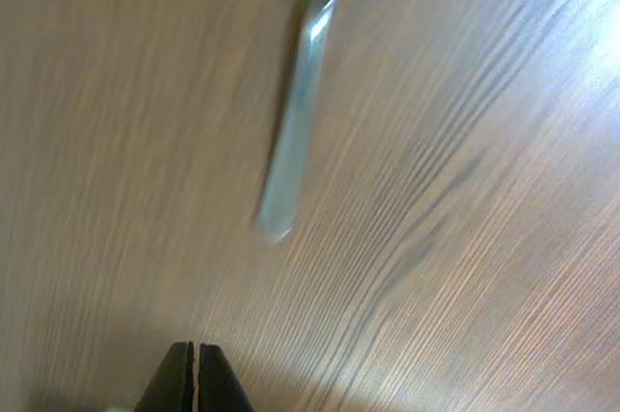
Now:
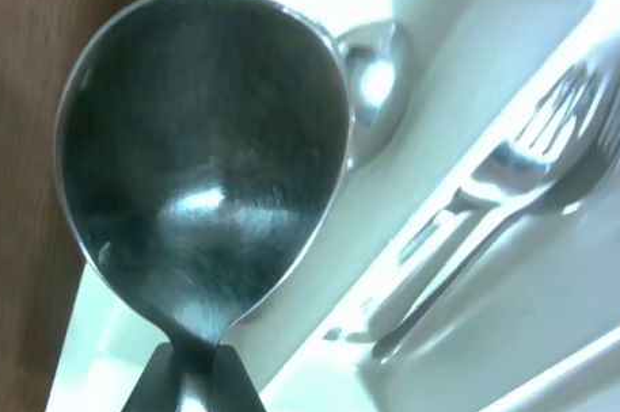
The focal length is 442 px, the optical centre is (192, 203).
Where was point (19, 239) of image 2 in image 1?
out of view
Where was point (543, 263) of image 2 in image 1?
out of view
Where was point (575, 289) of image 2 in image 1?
out of view
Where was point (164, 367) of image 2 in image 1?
on the gripper
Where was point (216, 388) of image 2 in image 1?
on the gripper
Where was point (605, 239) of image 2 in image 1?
out of view
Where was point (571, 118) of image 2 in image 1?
out of view
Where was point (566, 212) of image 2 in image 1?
out of view
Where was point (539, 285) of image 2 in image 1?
out of view
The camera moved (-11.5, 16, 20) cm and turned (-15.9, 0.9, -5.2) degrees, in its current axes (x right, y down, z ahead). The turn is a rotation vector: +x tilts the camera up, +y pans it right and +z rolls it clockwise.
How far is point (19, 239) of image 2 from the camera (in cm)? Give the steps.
Same point in image 1: out of view, so can't triangulate
Depth by eye ≈ 29.0 cm
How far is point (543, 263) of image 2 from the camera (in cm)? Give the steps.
Same point in image 1: out of view, so can't triangulate
Depth by eye ≈ 21.4 cm
